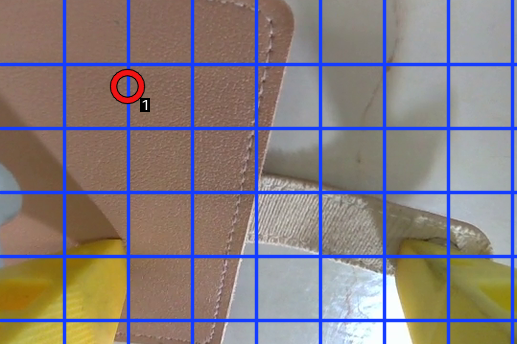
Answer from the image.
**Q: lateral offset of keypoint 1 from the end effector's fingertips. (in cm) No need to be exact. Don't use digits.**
Left by three centimetres.

